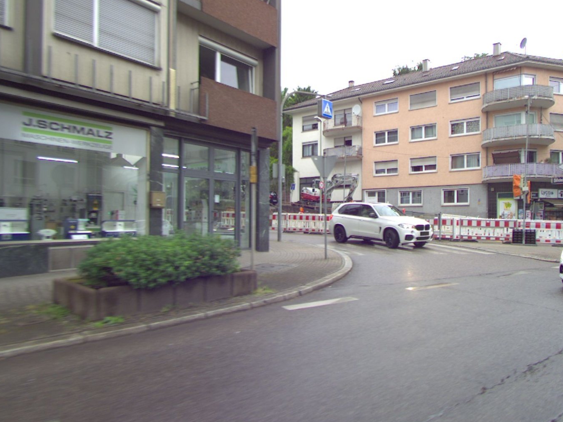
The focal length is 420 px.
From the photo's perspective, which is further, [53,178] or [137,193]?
[53,178]

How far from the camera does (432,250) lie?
14.5 m

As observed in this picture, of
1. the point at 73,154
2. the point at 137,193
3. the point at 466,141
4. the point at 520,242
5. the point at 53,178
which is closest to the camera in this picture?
the point at 137,193

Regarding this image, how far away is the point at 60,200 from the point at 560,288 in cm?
1548

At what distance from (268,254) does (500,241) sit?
1248cm

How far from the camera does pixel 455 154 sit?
33854 mm

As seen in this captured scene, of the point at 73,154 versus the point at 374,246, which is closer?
the point at 73,154

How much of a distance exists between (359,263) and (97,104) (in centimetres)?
742

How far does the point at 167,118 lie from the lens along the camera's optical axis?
35.3 ft

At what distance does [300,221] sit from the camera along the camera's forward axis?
1012 inches

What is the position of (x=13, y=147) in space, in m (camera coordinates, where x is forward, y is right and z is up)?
(12.42, -7.63, 1.75)

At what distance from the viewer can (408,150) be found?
119ft

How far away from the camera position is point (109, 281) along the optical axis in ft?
19.7

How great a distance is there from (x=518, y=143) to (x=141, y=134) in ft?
96.0

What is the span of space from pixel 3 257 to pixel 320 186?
26642 mm

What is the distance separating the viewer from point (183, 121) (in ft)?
36.5

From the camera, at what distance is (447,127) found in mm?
33986

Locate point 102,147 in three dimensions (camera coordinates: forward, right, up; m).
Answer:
(9.80, -4.08, 1.39)

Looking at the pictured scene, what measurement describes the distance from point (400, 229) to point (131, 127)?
9.93m

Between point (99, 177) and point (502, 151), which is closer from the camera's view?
point (99, 177)

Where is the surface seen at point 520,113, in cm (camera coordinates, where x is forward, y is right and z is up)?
(3051, 1822, 713)

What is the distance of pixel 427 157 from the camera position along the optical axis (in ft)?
116

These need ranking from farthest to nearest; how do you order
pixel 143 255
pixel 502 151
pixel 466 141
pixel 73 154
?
1. pixel 466 141
2. pixel 502 151
3. pixel 73 154
4. pixel 143 255
